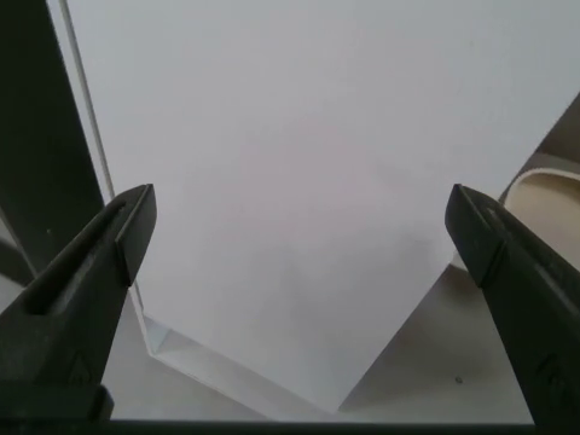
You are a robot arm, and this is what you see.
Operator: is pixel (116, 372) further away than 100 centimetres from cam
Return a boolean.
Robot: false
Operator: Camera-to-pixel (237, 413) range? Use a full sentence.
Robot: The estimated depth of pixel (237, 413) from the camera is 57.3 centimetres.
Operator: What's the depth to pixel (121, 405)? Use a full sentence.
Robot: The depth at pixel (121, 405) is 56.6 centimetres.
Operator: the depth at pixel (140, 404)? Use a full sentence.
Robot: The depth at pixel (140, 404) is 56.8 centimetres.
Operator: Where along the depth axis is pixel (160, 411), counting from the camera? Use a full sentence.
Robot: From the look of it, pixel (160, 411) is 56.7 centimetres from the camera.
